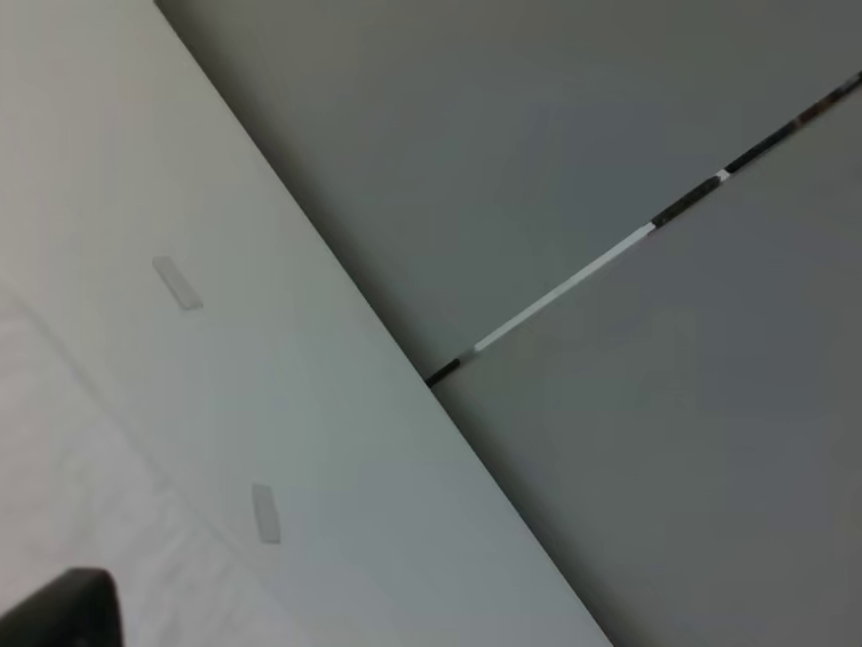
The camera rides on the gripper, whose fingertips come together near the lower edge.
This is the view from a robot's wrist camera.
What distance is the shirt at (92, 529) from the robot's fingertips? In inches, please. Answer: 13.1
